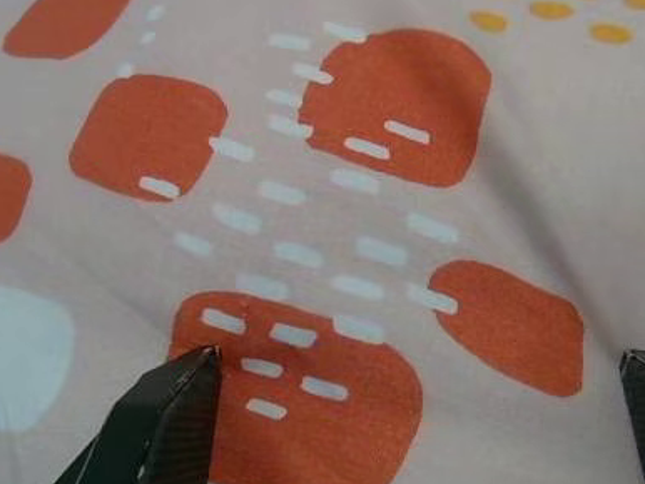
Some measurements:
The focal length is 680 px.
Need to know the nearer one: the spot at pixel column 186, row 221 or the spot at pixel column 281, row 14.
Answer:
The spot at pixel column 186, row 221.
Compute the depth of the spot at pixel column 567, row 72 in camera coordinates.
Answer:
12.0 cm.
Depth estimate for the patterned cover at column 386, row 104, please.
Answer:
12.5 cm.
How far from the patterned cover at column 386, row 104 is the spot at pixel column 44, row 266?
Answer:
6.7 cm.
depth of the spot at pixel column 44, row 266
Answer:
12.2 cm.
